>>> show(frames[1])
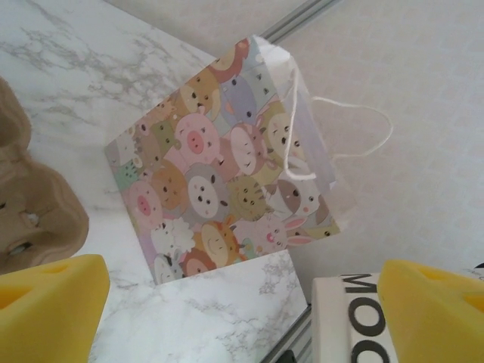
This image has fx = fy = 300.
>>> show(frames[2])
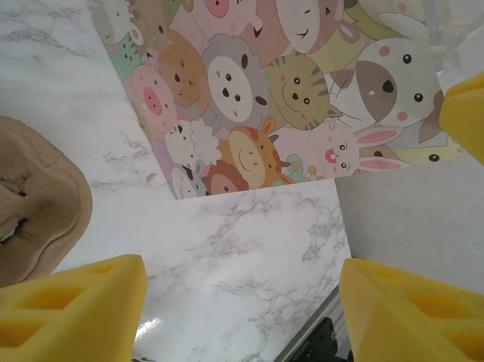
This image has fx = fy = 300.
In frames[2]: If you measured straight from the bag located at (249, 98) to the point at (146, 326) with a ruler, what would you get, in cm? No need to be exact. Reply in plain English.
Straight-line distance, the bag located at (249, 98) to the point at (146, 326): 25 cm.
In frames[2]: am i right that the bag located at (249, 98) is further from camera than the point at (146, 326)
Nope
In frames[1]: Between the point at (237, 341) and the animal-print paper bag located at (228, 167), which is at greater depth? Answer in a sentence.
Measured from the camera, the farther of the point at (237, 341) and the animal-print paper bag located at (228, 167) is the point at (237, 341).
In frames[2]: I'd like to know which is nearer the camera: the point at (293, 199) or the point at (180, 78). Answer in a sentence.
Between the point at (293, 199) and the point at (180, 78), the one that comes first in depth is the point at (180, 78).
